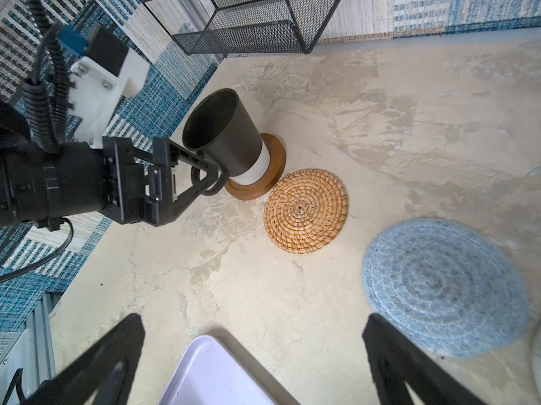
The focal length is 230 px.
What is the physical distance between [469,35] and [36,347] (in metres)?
0.89

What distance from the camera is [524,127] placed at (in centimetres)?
22.6

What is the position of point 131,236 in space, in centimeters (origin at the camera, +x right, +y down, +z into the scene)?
(-28.6, 6.4, 44.7)

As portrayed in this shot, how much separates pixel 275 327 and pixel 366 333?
17.4cm

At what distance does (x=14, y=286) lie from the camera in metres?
0.47

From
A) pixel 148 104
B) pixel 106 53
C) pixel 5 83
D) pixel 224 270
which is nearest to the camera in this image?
pixel 106 53

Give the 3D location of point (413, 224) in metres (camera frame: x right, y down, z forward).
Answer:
(0.134, 0.020, 0.228)

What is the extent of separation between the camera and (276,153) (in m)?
0.34

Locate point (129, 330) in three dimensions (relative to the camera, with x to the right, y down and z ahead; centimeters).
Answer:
(-5.3, 4.5, 8.2)

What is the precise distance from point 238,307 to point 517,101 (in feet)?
1.16

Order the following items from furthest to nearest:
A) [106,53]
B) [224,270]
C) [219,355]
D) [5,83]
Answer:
[5,83], [224,270], [219,355], [106,53]

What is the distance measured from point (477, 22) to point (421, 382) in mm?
408

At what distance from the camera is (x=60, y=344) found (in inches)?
16.16

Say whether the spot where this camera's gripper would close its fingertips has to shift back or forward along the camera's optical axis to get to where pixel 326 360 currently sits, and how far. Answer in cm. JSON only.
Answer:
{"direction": "forward", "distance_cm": 12.4}

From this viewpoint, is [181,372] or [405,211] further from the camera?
[181,372]

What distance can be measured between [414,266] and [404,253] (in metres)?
0.01

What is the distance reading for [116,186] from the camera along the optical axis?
0.18 m

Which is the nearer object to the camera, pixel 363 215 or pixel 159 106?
pixel 363 215

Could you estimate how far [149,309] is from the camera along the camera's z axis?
34.3 centimetres

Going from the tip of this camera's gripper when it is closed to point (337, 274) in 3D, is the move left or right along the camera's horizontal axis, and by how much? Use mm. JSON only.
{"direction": "right", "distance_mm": 77}

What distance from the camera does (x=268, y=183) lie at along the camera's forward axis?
32.5 cm

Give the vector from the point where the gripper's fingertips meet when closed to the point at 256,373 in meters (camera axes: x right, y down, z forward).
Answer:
(-0.007, 0.118, 0.145)

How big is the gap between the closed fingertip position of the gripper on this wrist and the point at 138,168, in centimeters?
15.0

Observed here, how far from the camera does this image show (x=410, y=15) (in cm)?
33.1

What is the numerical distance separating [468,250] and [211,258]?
0.28 m

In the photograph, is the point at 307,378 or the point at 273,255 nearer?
the point at 307,378

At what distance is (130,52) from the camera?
0.19 metres
